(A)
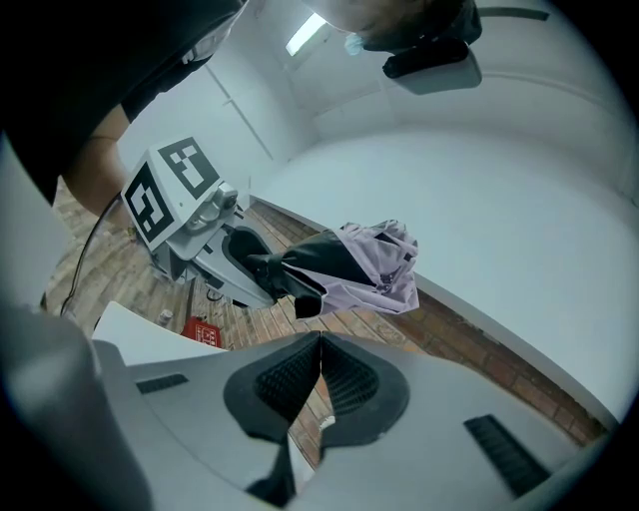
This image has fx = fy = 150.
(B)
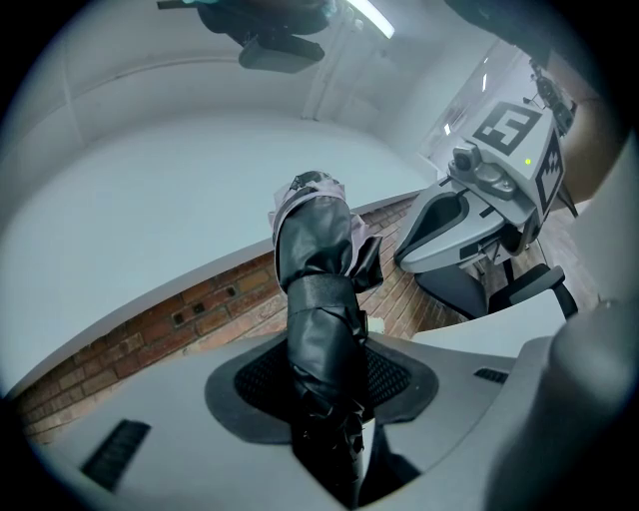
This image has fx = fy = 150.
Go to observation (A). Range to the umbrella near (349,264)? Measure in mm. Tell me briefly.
133 mm, roughly.
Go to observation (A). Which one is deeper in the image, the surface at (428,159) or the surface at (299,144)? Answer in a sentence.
I think the surface at (299,144).
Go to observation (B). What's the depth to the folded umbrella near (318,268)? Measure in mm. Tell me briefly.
Roughly 99 mm from the viewpoint.
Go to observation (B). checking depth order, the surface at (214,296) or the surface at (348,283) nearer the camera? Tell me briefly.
Closer: the surface at (348,283)
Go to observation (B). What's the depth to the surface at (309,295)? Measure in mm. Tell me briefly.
Somewhere near 91 mm.
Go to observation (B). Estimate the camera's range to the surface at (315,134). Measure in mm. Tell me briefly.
Around 1121 mm.
